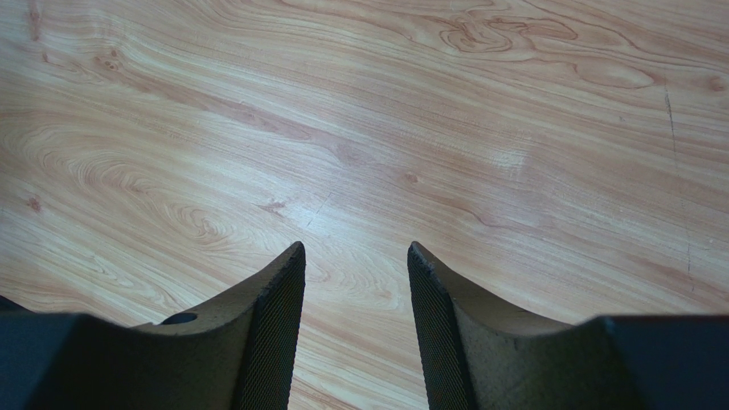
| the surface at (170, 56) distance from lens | 30 cm |
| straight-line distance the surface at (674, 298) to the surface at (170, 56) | 40 cm |
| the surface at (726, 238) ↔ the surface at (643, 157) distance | 7 cm |
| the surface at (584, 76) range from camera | 23 cm |
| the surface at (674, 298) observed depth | 23 cm |
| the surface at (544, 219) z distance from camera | 24 cm |
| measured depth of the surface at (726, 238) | 22 cm |
